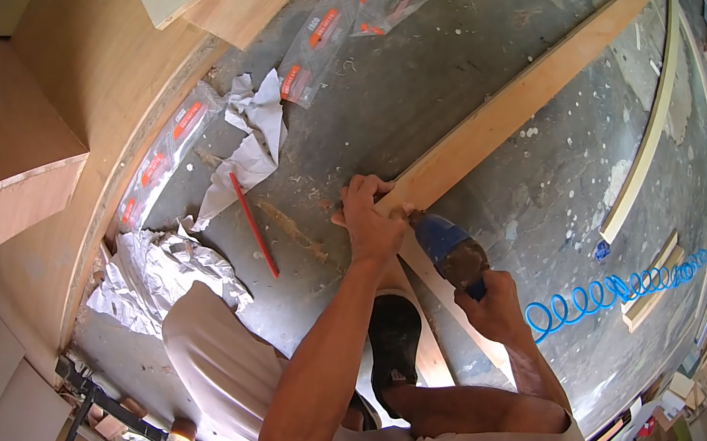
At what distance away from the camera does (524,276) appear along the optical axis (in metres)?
0.550

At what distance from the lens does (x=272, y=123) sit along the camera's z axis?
393 mm

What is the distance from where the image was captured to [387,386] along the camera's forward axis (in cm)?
44.6

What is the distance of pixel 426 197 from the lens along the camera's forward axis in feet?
1.429

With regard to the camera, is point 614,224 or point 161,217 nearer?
point 161,217

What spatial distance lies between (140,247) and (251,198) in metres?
0.261

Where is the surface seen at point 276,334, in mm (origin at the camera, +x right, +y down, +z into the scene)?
(-156, 230, 548)

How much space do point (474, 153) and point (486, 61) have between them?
0.558 ft

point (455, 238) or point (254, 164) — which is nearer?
point (455, 238)

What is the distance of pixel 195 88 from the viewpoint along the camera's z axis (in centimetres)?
37.9

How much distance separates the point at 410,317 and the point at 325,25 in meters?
0.505

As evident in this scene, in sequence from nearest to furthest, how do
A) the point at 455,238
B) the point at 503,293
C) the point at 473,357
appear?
the point at 455,238 → the point at 503,293 → the point at 473,357

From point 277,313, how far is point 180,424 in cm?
59.2

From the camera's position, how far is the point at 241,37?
303 millimetres

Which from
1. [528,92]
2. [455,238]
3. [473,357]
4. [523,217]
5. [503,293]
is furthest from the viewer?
[473,357]

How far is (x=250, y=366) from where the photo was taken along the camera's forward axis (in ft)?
1.004

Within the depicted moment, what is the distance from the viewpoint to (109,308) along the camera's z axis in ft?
1.619

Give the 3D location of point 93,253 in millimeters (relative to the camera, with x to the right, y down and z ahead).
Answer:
(-530, 52, 424)

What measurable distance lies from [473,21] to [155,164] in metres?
0.580

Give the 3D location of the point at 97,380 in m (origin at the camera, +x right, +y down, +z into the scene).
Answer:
(-0.832, 0.497, 0.570)

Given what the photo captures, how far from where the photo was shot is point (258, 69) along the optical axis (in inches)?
15.25

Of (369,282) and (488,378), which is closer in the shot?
(369,282)

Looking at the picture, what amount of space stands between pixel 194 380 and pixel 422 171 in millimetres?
427
